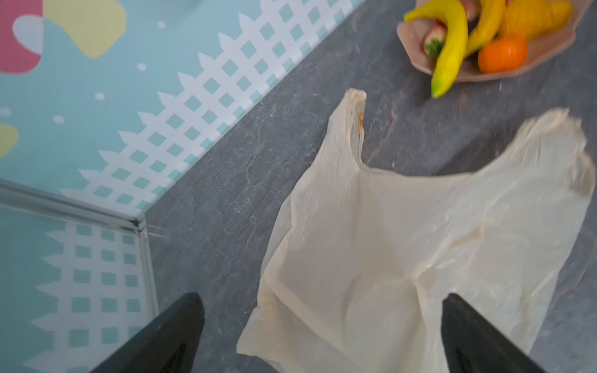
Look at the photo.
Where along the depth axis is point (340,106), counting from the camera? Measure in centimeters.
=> About 44.5 cm.
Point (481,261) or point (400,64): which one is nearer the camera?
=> Point (481,261) is nearer the lens.
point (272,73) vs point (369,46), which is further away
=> It's point (272,73).
